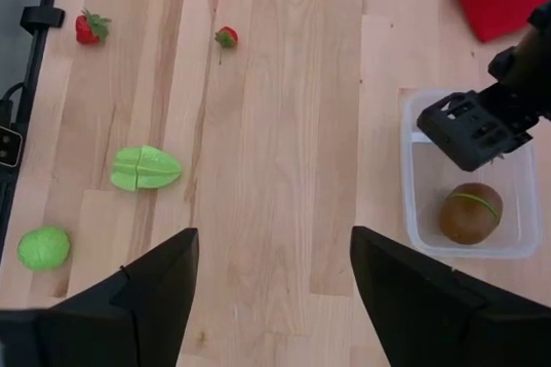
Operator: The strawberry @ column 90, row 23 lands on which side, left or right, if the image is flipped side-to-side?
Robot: right
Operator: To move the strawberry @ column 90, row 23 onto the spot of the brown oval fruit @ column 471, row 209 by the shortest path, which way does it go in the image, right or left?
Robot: right
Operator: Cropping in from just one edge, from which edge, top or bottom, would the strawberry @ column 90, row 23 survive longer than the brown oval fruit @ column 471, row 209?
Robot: bottom
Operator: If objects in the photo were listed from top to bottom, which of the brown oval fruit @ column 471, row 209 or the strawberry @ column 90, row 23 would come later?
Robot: the brown oval fruit
